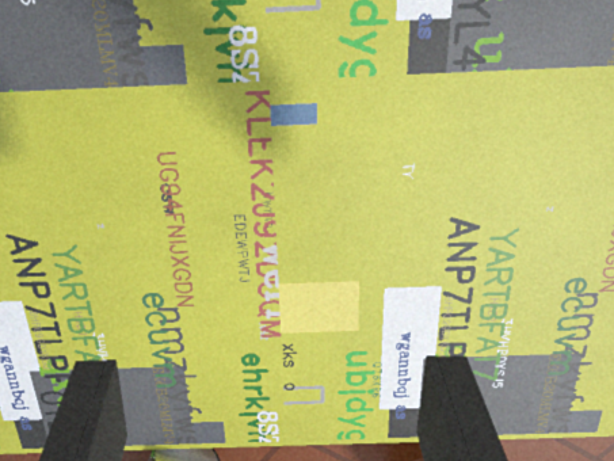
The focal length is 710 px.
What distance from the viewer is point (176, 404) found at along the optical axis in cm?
23.6

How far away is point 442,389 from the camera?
134mm

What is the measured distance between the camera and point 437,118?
191 mm

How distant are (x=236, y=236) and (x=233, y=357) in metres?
0.045

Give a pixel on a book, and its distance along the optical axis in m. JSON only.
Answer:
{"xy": [237, 160], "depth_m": 0.194}

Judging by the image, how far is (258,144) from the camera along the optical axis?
7.55 inches

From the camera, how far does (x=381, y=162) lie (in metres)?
0.196

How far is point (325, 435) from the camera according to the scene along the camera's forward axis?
0.806ft

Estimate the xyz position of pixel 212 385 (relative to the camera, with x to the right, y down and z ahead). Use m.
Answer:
(-0.032, 0.052, 0.233)

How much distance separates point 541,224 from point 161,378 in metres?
0.128

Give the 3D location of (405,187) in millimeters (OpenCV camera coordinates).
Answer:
(28, -12, 200)

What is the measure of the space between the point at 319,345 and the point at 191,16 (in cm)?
10.8

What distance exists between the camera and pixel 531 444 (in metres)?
0.269

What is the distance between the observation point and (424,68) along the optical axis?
0.603 feet
